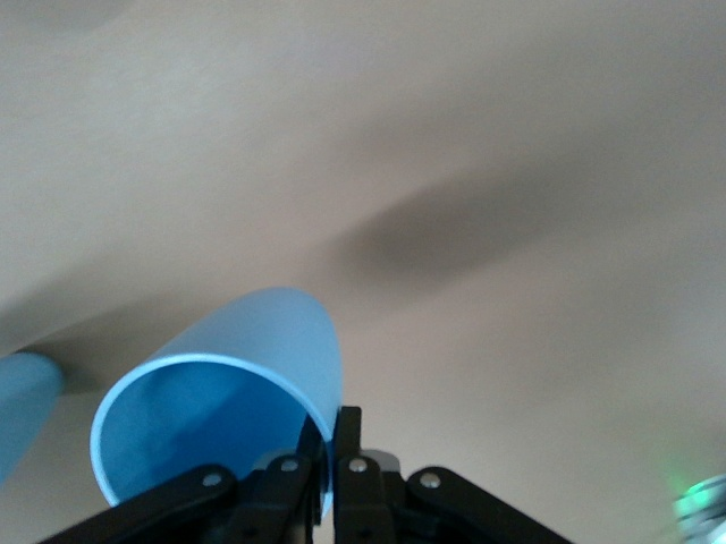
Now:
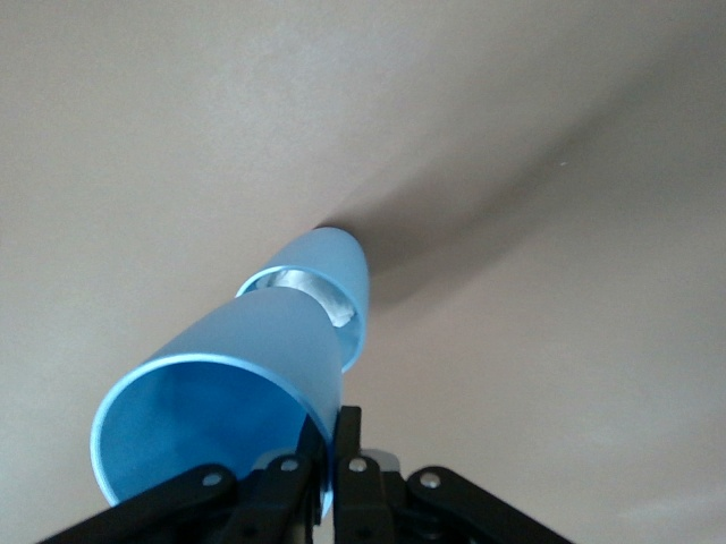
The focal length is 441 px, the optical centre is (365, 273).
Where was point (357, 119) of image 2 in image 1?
[63, 285]
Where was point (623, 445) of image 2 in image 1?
out of view
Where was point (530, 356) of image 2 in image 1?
hidden
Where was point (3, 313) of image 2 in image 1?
out of view
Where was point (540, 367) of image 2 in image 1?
hidden
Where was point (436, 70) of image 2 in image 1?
[132, 269]
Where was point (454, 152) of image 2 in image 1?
[143, 327]
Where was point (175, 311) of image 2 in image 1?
out of view
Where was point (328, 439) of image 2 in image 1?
on the gripper
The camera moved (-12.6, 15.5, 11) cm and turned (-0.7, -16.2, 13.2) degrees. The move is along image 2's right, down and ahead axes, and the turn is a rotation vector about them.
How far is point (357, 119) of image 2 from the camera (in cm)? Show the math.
Match in image 1: (63, 285)
Lens distortion: small
With the camera's turn undone = (63, 285) rotated by (0.7, 16.2, -13.2) degrees = (228, 325)
Parallax in y = 325 − 119 = 206 px
Pixels from centre = 325 − 273 = 52 px
Depth = (focal length × move down − pixels from centre × move ahead) / parallax = (441 × 15.5 − 52 × 11) / 206 = (6835.5 − 572) / 206 = 6263.5 / 206 = 30.4 cm
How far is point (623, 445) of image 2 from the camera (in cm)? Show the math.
Match in image 1: out of view, so can't triangulate
Depth by eye ≈ 39.1 cm
